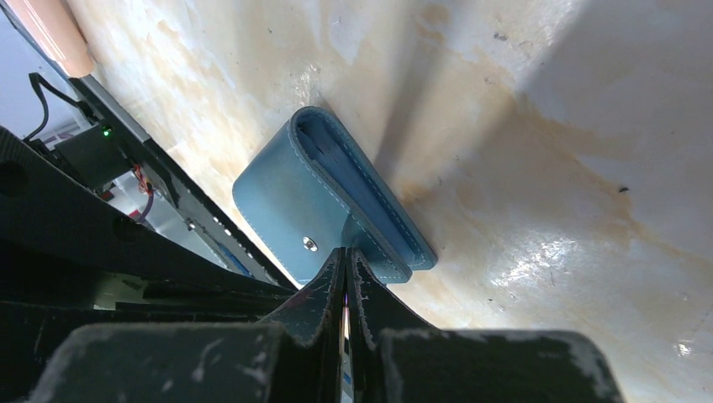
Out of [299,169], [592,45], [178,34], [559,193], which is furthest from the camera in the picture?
[178,34]

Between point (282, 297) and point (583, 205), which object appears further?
point (282, 297)

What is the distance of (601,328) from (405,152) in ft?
0.25

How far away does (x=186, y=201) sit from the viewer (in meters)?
0.41

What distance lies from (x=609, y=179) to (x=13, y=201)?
4.96 inches

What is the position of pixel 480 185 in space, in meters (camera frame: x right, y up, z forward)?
(0.035, 0.005, 0.102)

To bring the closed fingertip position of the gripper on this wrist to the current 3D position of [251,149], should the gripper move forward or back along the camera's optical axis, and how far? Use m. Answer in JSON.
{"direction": "forward", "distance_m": 0.052}

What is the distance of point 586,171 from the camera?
3.11 inches

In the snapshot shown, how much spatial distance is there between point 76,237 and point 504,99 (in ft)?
0.36

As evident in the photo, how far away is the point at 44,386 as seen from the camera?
0.099 ft

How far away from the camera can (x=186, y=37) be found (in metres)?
0.17

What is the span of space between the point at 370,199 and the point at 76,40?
1.066ft

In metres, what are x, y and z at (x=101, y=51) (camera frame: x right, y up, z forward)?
(-0.212, 0.127, 0.298)

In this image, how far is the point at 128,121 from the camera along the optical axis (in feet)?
1.36

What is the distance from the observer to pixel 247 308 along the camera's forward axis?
0.14 meters

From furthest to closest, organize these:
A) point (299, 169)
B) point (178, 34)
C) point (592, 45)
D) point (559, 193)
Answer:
point (178, 34)
point (299, 169)
point (559, 193)
point (592, 45)

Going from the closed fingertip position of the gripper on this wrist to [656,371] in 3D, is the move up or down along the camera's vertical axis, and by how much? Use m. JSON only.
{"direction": "down", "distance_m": 0.025}

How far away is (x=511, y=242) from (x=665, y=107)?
53 mm

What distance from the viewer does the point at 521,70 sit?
0.249ft

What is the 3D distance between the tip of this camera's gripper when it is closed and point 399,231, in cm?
2.6

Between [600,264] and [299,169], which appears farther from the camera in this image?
[299,169]

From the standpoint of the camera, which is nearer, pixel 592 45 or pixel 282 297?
pixel 592 45

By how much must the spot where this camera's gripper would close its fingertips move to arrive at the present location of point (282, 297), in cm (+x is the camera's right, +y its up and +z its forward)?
(-2.7, -1.8, 0.2)

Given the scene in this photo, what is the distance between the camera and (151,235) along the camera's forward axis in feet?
0.36

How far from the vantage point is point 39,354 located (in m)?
0.08

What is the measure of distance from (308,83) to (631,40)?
9.5cm

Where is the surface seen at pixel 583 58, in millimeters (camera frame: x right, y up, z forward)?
(42, 27, 67)
